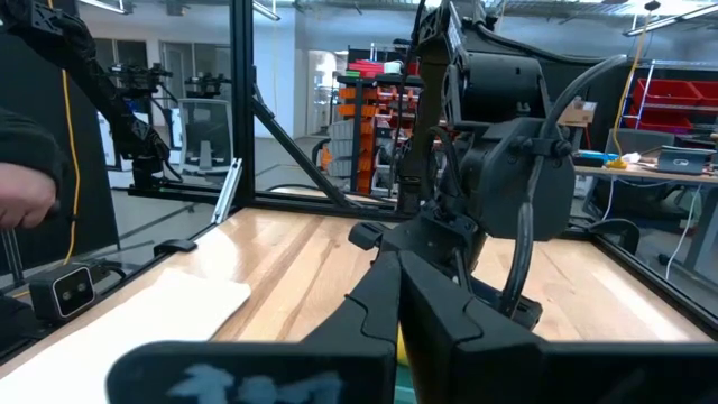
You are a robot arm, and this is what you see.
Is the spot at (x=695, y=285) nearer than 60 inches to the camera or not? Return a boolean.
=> false
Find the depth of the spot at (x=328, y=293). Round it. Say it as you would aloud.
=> nineteen inches
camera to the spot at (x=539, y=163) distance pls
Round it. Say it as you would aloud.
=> nine inches
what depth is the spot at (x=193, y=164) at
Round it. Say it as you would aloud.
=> one hundred twenty-four inches
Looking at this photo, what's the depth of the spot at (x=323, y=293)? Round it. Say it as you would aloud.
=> nineteen inches
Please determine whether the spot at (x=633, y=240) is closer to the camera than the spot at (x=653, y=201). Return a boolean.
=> true
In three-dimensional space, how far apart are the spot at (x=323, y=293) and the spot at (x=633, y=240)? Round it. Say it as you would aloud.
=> twenty-four inches
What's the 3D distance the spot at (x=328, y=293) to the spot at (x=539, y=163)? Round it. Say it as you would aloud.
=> thirteen inches
